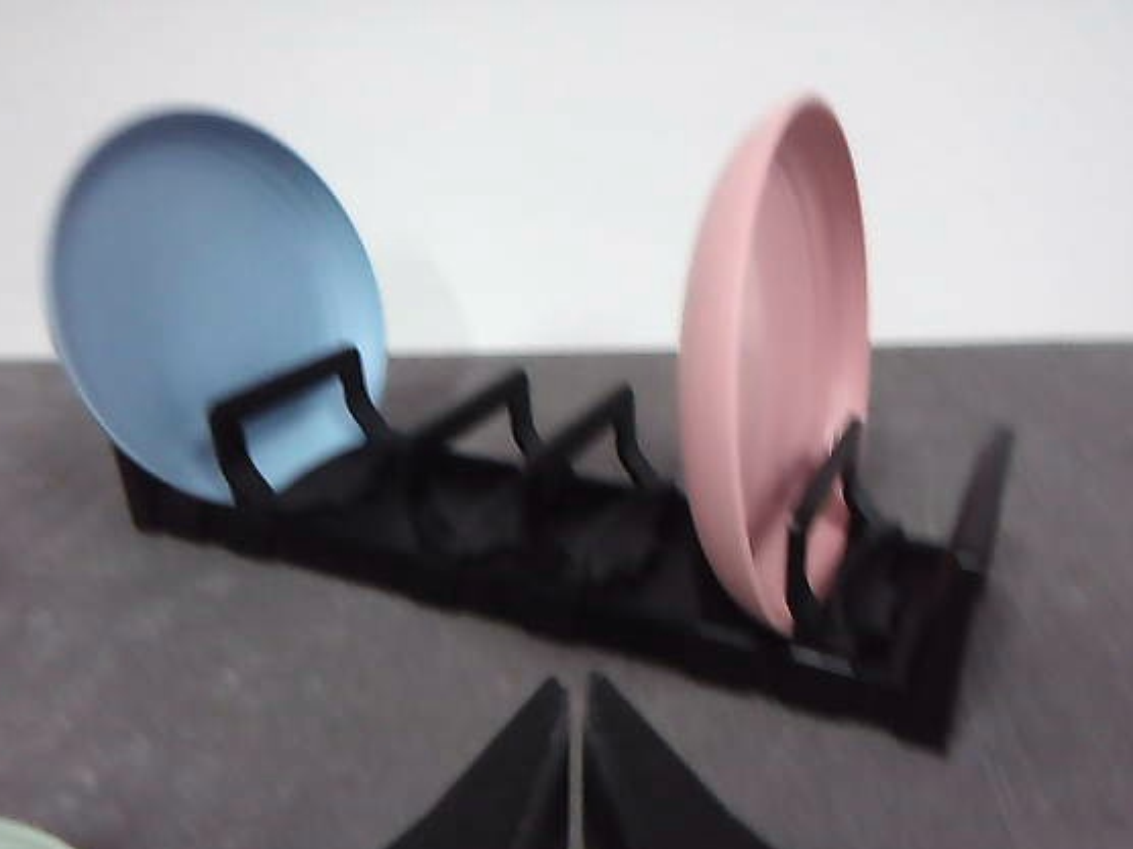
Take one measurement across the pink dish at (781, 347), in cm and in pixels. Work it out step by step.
True size ≈ 17.4 cm
Opposite edges: (775, 110), (775, 628)
Size in pixels = 628 − 110 = 518 px
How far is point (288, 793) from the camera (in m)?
0.31
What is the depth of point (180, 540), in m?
0.47
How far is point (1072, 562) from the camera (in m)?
0.43
